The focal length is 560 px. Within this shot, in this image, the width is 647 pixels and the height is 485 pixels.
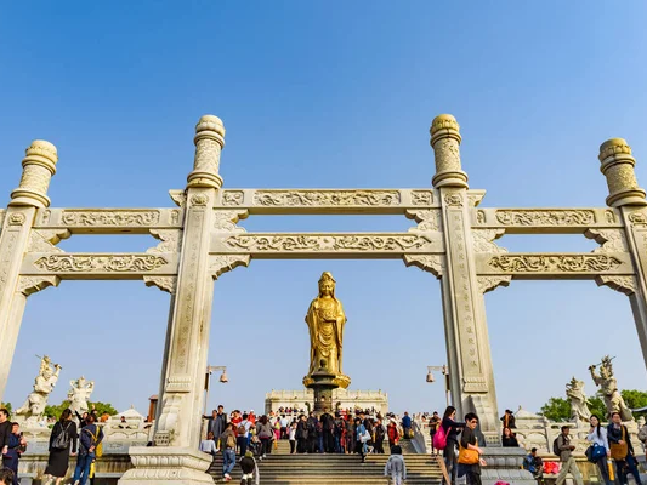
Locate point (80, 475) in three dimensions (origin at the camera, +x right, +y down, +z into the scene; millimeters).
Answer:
(-3178, 3060, 7295)

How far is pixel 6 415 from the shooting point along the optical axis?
7.07 m

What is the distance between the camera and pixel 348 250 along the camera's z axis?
32.7 feet

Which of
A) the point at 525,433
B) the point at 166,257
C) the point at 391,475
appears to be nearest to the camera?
the point at 391,475

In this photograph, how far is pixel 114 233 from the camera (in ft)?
34.4

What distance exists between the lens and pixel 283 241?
10108mm

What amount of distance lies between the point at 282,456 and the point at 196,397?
2701mm

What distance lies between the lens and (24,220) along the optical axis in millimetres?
10183

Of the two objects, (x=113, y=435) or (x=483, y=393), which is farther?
(x=113, y=435)

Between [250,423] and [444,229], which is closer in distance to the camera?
[444,229]

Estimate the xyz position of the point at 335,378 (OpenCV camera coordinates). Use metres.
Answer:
(0.33, 3.69, 14.99)

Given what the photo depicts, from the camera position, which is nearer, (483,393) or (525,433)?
(483,393)

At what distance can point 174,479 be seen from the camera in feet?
25.9

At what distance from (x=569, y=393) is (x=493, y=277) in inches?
292

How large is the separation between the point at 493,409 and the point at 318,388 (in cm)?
709

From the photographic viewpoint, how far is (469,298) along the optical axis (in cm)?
943

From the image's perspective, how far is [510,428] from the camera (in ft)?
32.3

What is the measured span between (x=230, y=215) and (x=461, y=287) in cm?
442

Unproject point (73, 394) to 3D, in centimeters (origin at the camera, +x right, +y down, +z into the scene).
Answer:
(-743, 453, 1656)

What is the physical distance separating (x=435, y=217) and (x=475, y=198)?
34.6 inches

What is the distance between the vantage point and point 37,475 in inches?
342

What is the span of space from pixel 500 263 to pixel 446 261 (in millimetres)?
966

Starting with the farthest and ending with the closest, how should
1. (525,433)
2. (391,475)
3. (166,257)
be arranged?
(525,433) → (166,257) → (391,475)
